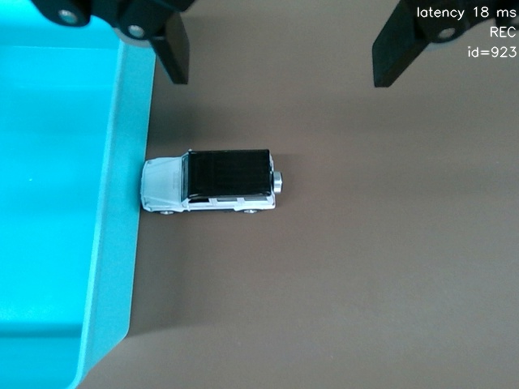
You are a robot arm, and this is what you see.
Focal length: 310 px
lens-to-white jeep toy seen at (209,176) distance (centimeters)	26.9
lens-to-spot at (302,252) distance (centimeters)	30.2
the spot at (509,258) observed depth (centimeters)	30.5
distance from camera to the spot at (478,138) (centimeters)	33.4
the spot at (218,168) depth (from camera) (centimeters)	27.0
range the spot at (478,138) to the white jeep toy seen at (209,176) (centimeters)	29.0
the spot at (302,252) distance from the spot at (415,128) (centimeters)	18.2
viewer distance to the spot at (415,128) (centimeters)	33.4
